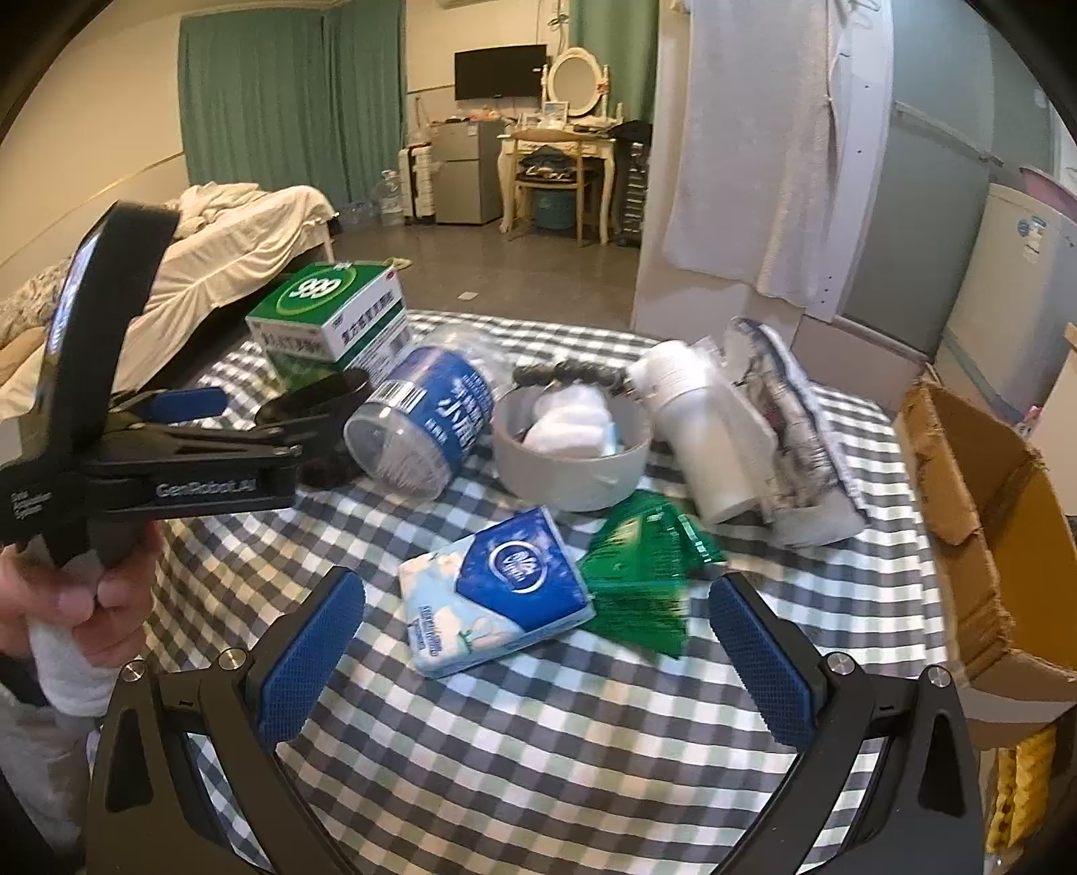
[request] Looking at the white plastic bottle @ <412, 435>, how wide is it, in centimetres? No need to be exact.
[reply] About 6 cm.
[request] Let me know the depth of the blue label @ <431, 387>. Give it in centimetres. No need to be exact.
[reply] About 19 cm.
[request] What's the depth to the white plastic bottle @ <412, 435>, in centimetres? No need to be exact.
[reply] About 18 cm.
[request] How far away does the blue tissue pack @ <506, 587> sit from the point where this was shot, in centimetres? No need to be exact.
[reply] About 15 cm.
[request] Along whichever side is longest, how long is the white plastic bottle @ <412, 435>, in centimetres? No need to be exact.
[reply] About 10 cm.
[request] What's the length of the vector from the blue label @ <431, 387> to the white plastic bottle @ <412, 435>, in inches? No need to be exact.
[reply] About 1 in.
